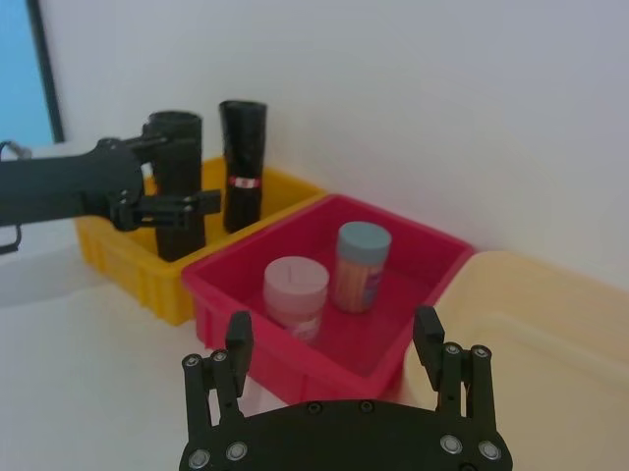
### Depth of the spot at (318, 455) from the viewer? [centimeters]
9.4 centimeters

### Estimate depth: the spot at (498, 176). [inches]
14.8 inches

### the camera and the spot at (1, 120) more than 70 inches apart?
nope

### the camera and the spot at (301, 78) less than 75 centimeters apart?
yep

